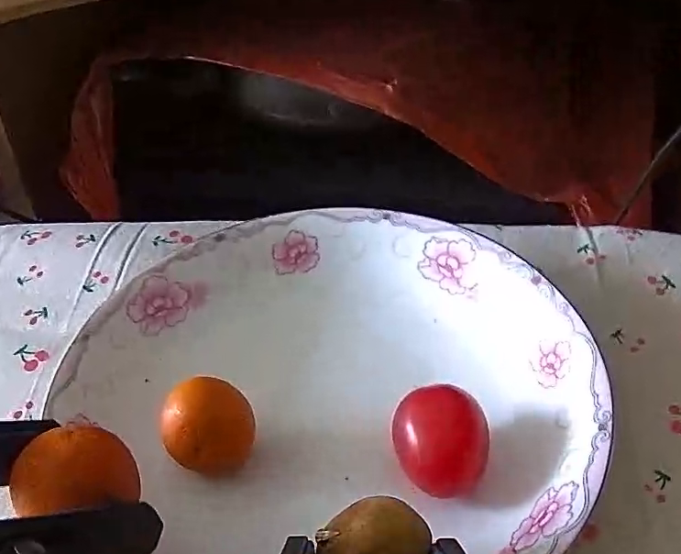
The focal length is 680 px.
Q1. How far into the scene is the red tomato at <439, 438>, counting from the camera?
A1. 0.190 m

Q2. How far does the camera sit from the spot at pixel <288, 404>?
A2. 0.232 m

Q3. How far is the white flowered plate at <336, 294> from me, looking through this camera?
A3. 0.264 m

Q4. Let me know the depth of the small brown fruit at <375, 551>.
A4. 0.126 m

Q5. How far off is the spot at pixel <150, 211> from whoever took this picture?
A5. 0.393 m

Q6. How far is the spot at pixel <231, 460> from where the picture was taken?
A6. 0.204 m

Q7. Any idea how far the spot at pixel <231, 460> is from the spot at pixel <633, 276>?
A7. 0.179 m

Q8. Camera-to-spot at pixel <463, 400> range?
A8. 0.196 m

